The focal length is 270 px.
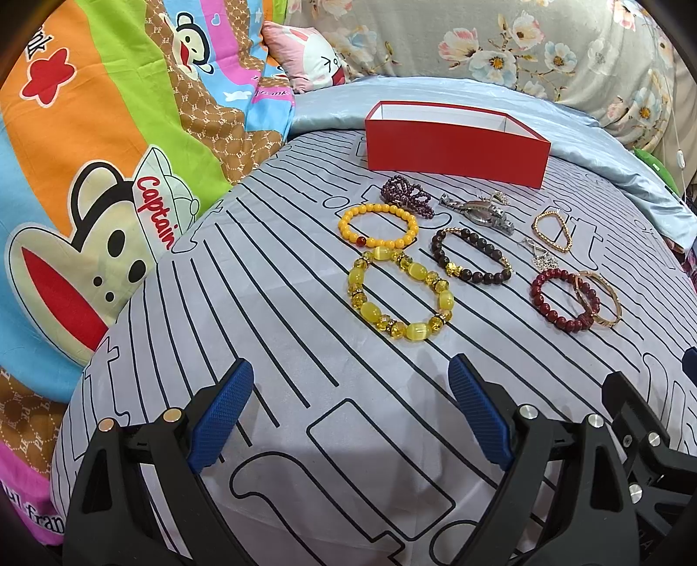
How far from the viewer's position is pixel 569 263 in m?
0.176

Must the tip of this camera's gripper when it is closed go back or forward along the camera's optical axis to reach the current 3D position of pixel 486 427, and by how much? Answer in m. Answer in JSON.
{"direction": "back", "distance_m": 0.059}

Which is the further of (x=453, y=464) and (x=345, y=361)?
(x=345, y=361)

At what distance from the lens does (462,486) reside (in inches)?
3.43

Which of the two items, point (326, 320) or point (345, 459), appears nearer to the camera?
point (345, 459)

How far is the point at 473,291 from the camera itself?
16.8cm

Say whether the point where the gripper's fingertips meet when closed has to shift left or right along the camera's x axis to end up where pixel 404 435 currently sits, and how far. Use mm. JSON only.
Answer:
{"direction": "right", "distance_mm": 27}

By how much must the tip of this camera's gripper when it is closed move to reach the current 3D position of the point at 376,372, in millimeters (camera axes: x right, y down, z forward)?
(15, 13, 6)

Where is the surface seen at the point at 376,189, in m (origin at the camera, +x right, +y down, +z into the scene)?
(0.030, -0.100, 0.273)

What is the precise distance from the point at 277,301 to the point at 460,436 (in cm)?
13.8

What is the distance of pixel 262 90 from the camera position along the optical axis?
54.3cm

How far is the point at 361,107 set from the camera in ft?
1.524

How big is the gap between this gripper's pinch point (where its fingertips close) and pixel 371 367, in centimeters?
1.8

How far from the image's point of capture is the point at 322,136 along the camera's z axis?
439 millimetres

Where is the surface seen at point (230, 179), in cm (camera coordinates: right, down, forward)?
(-19.8, -17.2, 39.3)

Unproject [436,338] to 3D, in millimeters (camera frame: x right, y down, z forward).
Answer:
(51, 32, 147)

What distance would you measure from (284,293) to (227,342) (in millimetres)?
52

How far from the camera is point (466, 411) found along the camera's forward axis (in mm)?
92

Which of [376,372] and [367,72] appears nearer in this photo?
[376,372]

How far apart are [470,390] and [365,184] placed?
24.4 centimetres

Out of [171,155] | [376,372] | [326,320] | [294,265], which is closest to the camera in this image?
[376,372]

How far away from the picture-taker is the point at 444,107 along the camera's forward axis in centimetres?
36.8

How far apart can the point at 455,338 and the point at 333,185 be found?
0.216 metres

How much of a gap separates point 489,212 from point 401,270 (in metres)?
0.108

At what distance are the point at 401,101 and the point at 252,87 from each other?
351 millimetres

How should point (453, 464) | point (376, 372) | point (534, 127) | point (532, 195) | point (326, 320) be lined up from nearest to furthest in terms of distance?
point (453, 464), point (376, 372), point (326, 320), point (532, 195), point (534, 127)

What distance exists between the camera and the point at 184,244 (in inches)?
9.27
